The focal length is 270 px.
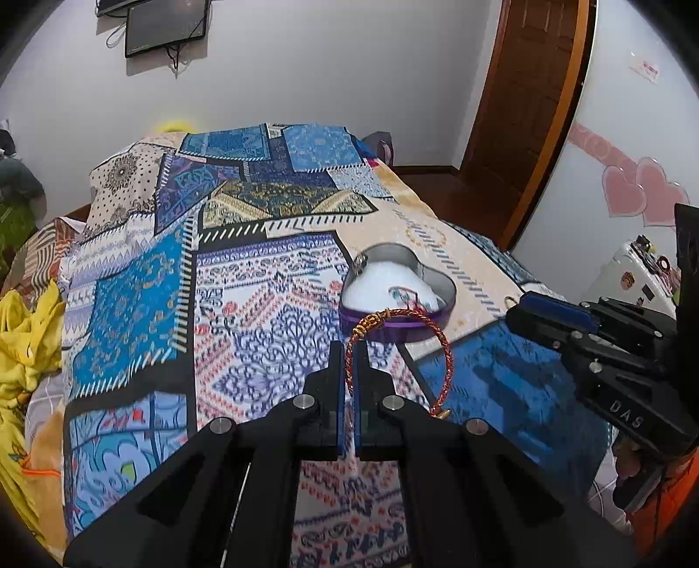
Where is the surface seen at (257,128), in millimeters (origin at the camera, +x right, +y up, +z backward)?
(-290, 484, -713)

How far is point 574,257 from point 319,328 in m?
1.188

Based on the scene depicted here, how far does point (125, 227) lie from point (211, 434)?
1.666 feet

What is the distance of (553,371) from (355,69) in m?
1.625

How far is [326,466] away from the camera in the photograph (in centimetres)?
14.1

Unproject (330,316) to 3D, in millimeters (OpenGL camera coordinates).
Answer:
(-17, -32, -242)

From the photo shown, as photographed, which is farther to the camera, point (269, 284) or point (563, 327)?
point (269, 284)

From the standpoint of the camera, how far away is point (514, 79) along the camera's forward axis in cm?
119.9

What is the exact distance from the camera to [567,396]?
0.165 m

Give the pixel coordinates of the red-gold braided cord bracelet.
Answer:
(441, 349)

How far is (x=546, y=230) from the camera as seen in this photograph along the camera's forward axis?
97.4cm

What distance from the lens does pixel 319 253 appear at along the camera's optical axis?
11.98 inches

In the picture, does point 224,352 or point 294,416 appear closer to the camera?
point 294,416

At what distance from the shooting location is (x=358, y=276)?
253mm

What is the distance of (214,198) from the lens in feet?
1.076

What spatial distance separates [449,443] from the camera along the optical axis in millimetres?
62

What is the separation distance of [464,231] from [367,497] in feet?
1.153

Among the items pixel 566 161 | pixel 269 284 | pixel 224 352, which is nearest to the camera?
pixel 224 352
